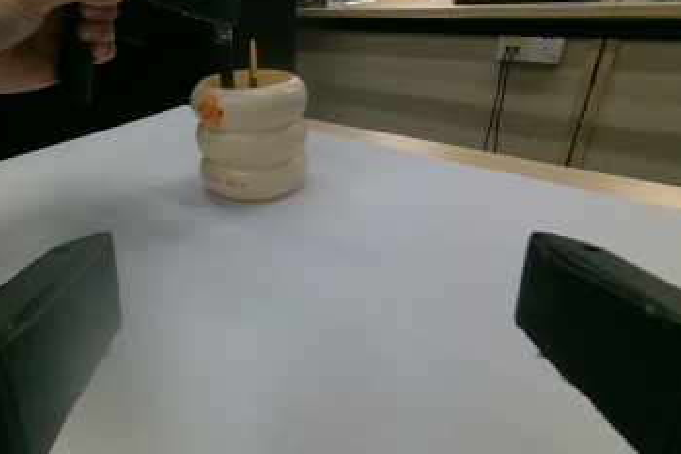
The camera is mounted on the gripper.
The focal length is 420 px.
the holder - width (millimetres) = 97
